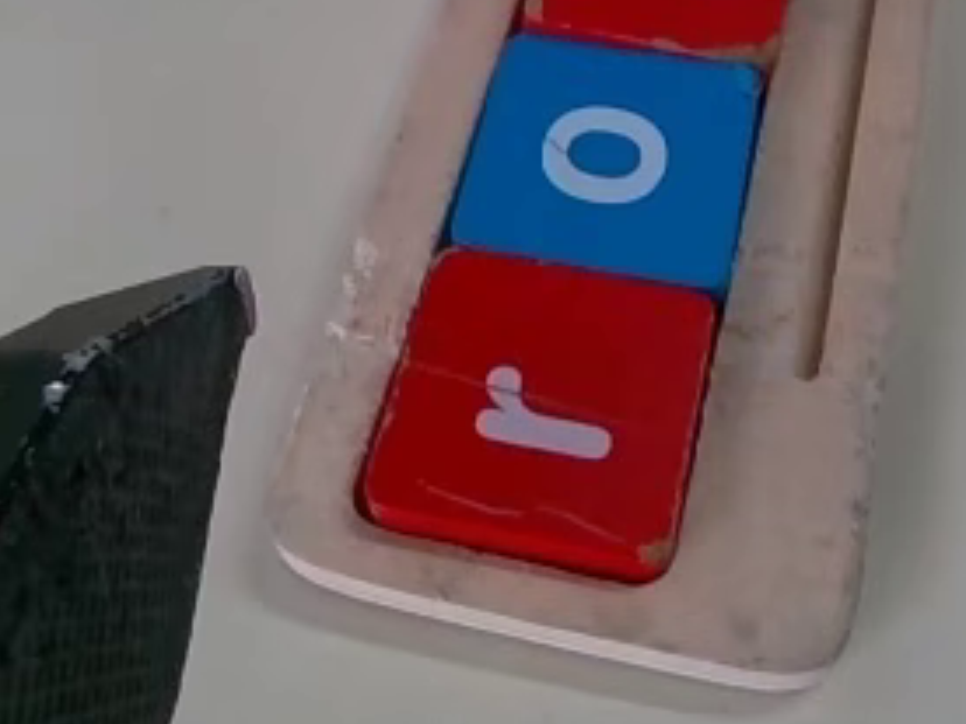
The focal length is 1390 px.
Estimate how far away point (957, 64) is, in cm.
17.9
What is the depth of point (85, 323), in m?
0.084
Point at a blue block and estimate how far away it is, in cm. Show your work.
Location: (610, 159)
Opposite edges: (479, 131), (743, 182)
Size in the image = sqrt((743 - 479)^2 + (182 - 131)^2) = 269 px
Actual size: about 3.1 cm
Distance from the camera = focal length * actual size / size in the image = 1390 * 3.1 / 269 = 16.0 cm
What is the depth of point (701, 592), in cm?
13.8
